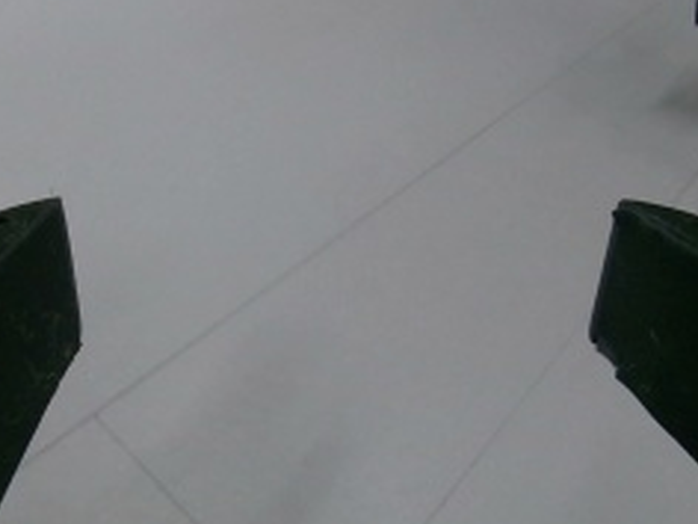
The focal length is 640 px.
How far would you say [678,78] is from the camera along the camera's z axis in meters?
0.426

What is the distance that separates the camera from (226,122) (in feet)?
0.951

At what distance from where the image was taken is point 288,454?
7.49 inches

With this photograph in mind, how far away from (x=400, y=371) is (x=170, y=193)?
0.114m

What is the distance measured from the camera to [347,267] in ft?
0.813

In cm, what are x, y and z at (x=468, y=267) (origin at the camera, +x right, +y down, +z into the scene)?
(4.7, 0.3, 26.4)

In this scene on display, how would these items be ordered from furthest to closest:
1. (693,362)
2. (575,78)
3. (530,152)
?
(575,78)
(530,152)
(693,362)

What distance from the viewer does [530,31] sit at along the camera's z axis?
0.422 metres

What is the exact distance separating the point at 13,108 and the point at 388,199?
0.166 meters

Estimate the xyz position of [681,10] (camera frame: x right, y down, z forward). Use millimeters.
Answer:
(244, -185, 503)

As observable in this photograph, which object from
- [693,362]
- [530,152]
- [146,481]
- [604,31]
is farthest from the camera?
[604,31]

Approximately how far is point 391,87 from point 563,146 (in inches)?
3.66

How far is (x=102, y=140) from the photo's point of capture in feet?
0.863

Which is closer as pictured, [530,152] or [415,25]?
[530,152]

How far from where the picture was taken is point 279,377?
0.207 metres

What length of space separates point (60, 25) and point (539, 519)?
30.7cm

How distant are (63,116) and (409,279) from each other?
16.2 centimetres

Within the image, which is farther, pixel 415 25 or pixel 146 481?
pixel 415 25

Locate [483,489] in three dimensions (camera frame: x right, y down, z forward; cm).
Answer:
(4.1, 7.1, 19.9)

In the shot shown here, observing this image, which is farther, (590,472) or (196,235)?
(196,235)

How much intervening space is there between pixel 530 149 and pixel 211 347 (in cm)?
20.1

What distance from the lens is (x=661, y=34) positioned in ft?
1.523

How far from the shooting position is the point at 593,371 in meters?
0.242
